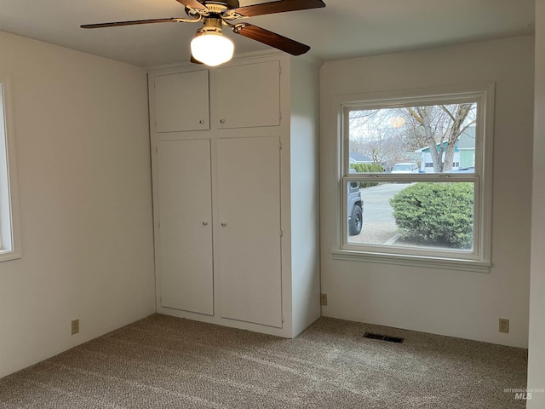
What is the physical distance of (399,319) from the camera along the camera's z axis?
3.76 m

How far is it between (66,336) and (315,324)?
6.54 ft

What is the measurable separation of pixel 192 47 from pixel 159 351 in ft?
7.53

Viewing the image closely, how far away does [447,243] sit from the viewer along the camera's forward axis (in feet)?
11.8

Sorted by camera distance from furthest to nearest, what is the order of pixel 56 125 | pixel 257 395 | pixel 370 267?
pixel 370 267
pixel 56 125
pixel 257 395

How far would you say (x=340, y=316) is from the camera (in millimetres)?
3992

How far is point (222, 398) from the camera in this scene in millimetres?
2691

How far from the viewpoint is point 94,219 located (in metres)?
3.56

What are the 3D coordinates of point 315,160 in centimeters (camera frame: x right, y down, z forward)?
(37, -38, 386)

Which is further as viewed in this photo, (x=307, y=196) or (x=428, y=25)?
(x=307, y=196)

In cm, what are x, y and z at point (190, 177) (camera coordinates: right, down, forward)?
(-71, -23, 388)

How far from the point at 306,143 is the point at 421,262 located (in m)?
1.35

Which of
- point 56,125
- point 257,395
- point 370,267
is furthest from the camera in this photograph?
point 370,267

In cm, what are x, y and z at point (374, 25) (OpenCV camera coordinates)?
(64, -112, 280)

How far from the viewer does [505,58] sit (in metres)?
3.20

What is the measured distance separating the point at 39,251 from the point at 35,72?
1.25 m

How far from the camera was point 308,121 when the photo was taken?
12.2 feet

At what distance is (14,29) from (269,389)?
2.78 m

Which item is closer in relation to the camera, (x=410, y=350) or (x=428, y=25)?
(x=428, y=25)

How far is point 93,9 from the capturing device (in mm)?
2467

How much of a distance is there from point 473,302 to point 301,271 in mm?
1362

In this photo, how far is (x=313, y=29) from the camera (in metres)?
2.87

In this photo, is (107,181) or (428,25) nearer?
(428,25)
